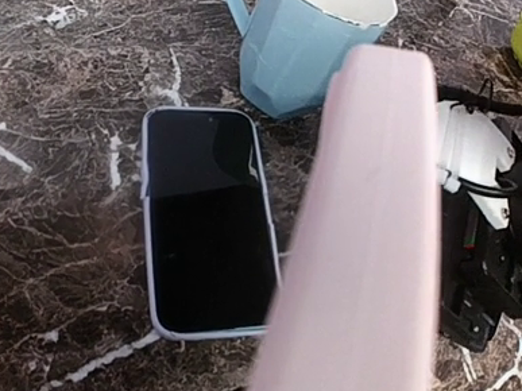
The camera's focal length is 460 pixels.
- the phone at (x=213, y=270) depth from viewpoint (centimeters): 26
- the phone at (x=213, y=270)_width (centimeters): 7
